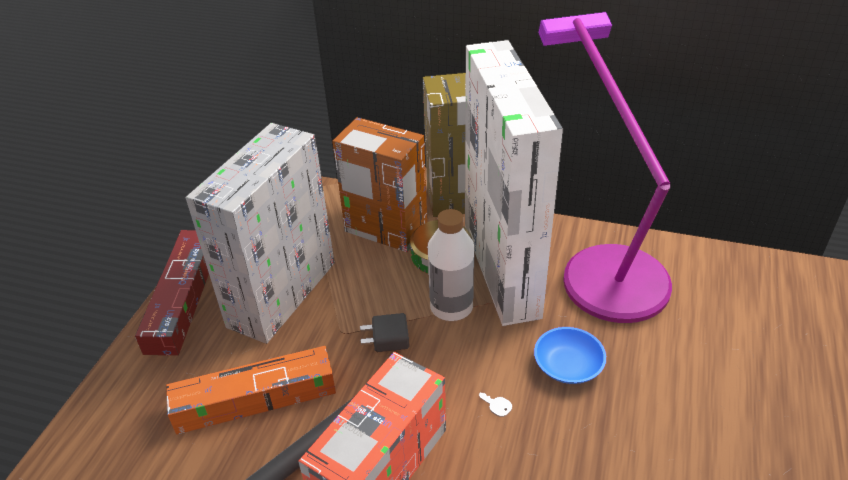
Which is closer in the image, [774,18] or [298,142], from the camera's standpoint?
[298,142]

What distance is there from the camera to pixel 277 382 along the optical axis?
857 millimetres

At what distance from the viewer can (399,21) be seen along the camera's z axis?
1363 mm

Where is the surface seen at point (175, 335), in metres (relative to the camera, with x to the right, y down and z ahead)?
(-0.305, 0.117, 0.930)

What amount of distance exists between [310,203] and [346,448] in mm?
339

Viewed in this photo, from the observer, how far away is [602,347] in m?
0.903

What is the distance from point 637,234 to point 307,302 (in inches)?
16.92

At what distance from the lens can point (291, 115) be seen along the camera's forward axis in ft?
8.365

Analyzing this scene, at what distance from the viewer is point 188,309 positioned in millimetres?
972

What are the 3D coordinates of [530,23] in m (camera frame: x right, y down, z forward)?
(0.182, -0.369, 1.293)

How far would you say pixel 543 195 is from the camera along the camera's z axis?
0.827 meters

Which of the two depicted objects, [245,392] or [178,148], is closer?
[245,392]

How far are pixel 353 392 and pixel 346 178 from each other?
0.299m

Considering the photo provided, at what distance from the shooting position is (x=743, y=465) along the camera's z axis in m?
0.803

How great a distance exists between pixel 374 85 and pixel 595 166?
1.485 ft

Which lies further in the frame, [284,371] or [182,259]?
[182,259]

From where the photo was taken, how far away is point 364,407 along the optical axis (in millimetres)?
759
